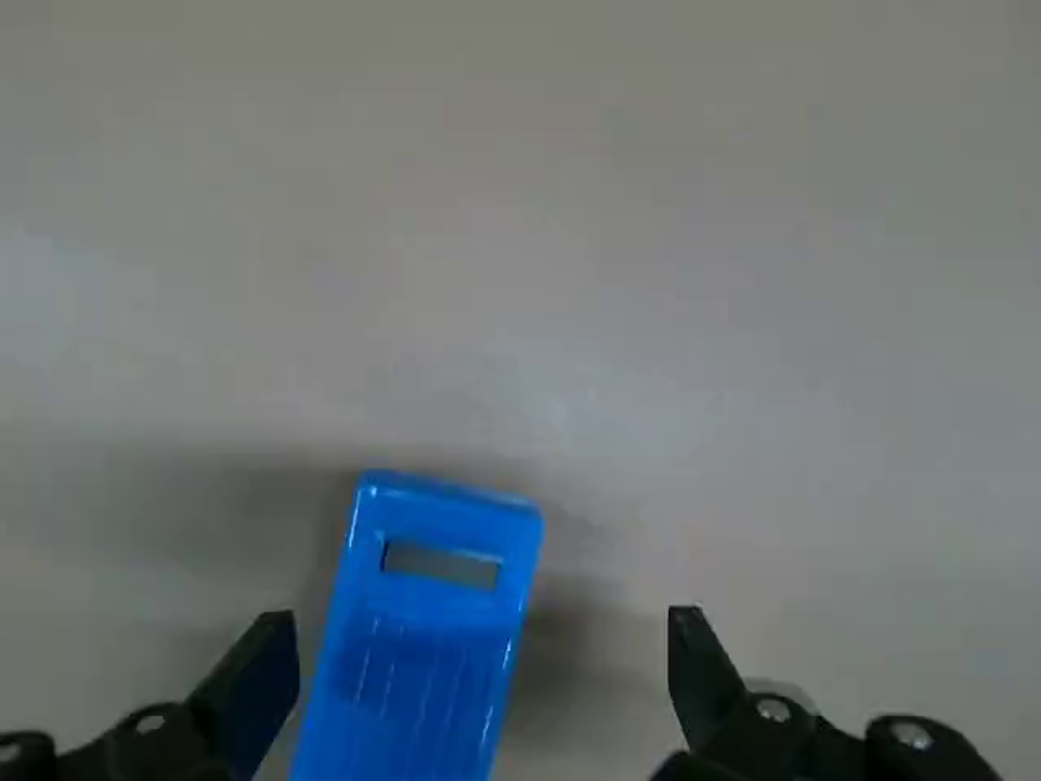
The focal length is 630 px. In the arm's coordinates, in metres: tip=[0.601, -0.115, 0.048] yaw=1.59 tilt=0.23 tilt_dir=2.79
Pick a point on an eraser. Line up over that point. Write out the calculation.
Eraser: pixel (420, 643)
Where the gripper would land: (487, 607)
Error right in the image: about -0.017 m
Error up in the image: about -0.009 m
Image right, in the arm's axes = (cos(yaw), sin(yaw)) = (cos(1.59), sin(1.59)) = (-0.019, 1.000)
Image up, in the arm's axes = (-sin(yaw), cos(yaw)) = (-1.000, -0.019)
Move = error right * image right + error up * image up = -0.017 * (-0.019, 1.000) + (-0.009) * (-1.000, -0.019) = (0.009, -0.017) m
Goal = tip + move = (0.601, -0.115) + (0.009, -0.017) = (0.610, -0.132) m
Length of the move = sqrt(0.009^2 + (-0.017)^2) = 0.019 m
Lined up before moving (within 0.02 m)? 0.019 < 0.02, so yes
